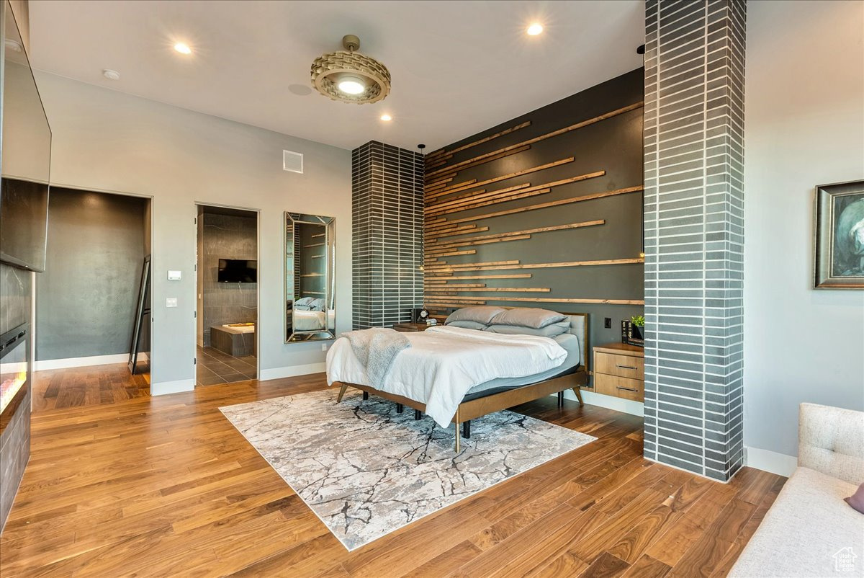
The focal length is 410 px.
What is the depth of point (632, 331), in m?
3.733
